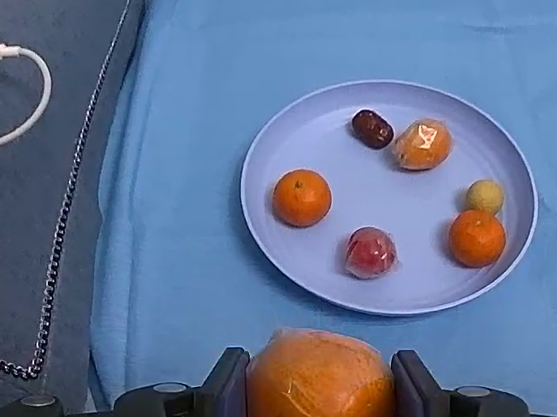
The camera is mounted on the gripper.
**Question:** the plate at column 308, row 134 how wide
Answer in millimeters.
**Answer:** 198

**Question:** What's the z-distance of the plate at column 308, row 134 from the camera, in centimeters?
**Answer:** 44.0

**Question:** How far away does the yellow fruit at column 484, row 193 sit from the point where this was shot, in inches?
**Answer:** 15.5

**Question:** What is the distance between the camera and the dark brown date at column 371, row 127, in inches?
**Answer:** 17.0

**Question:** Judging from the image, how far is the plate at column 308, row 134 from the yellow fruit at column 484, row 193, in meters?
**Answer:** 0.135

